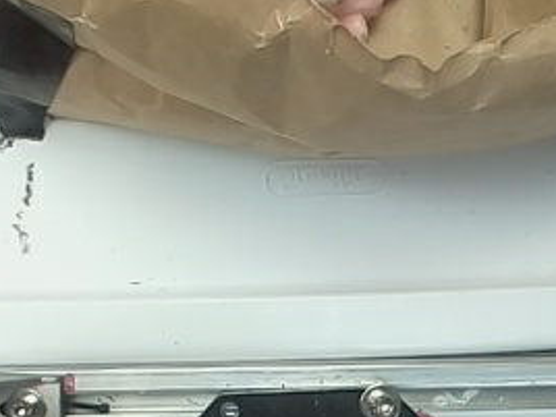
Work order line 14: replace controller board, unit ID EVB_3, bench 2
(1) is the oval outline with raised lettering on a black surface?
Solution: No, the surface with the oval outline is white.
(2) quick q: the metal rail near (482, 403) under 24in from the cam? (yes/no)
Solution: Yes
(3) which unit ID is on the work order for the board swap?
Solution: EVB_3
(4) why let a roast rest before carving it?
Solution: So it keeps its juices
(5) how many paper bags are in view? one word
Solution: One
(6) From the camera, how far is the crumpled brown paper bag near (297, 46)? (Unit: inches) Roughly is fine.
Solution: Approximately 6in
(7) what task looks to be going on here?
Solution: Possibly handling or unpacking a bag
